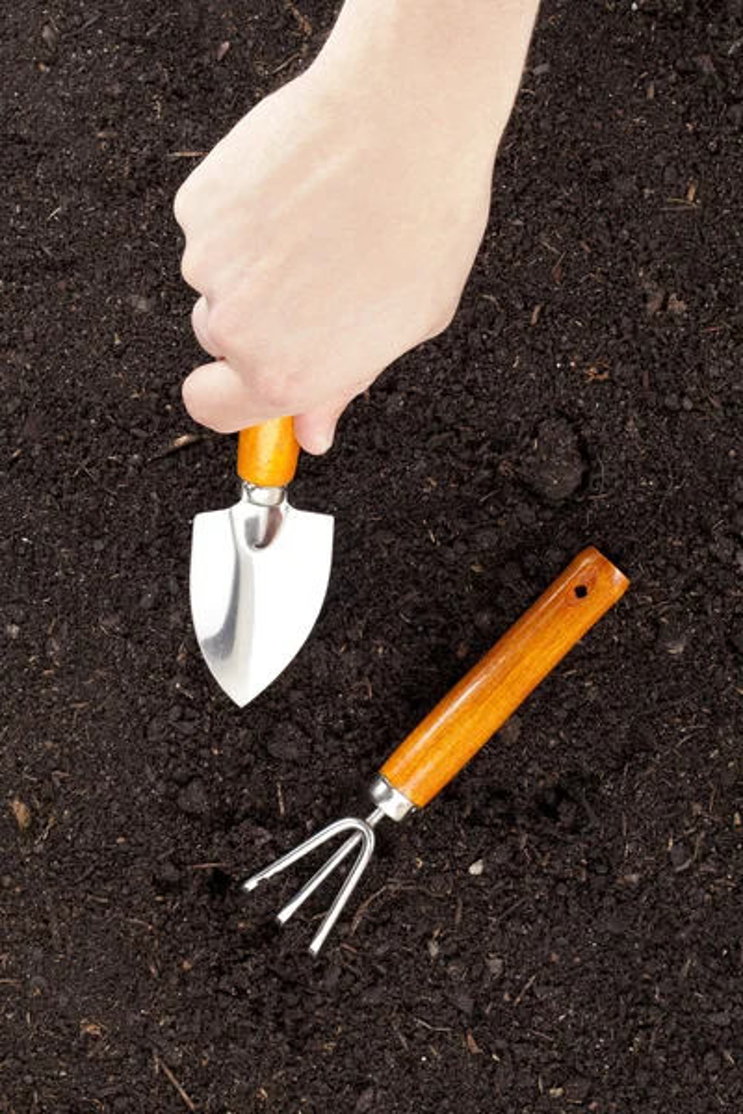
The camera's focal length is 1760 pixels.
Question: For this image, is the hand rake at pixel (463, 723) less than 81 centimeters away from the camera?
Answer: Yes.

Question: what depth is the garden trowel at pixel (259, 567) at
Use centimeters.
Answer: Approximately 53.9 centimeters.

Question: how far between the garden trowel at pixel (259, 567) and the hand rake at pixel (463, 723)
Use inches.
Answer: Approximately 3.1 inches.

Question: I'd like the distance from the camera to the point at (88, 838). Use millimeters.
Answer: Approximately 562 millimeters.

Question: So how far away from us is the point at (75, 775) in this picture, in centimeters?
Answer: Approximately 56.2 centimeters.

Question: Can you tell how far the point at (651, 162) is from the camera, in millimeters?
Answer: Approximately 554 millimeters.

